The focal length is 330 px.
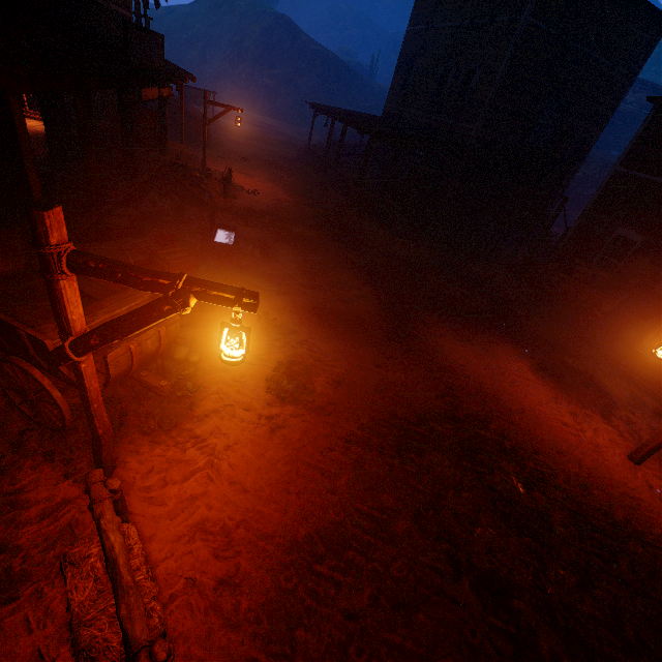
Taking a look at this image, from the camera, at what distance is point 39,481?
396cm

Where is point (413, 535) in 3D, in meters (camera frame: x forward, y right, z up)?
(4.57, 1.14, -2.82)

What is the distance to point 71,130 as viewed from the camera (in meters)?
9.58

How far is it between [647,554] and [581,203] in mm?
34799

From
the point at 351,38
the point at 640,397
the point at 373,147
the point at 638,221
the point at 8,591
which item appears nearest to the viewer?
the point at 8,591

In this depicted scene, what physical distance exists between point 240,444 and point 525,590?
14.2 feet

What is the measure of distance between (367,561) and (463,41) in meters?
22.0

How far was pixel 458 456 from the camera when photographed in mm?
5906

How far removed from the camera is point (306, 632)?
3.47 metres

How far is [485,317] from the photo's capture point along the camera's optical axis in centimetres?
1098

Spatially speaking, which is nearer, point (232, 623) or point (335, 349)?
point (232, 623)

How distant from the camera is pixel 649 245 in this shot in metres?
11.3

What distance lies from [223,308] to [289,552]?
17.1 ft

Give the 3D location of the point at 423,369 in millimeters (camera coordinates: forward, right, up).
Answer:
(7727, 2161, -905)

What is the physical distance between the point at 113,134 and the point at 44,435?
1263 centimetres

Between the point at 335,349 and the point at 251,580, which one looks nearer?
the point at 251,580

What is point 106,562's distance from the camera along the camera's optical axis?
9.38 ft

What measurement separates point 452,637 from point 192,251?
9689 mm

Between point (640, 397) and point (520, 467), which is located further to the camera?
point (640, 397)

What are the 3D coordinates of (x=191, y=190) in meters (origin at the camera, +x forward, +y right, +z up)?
(12.06, -5.07, 5.11)

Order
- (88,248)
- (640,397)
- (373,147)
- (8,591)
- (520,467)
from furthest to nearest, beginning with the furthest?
(373,147)
(640,397)
(88,248)
(520,467)
(8,591)

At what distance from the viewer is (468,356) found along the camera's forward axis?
8680 mm

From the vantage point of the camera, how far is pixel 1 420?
4.41m
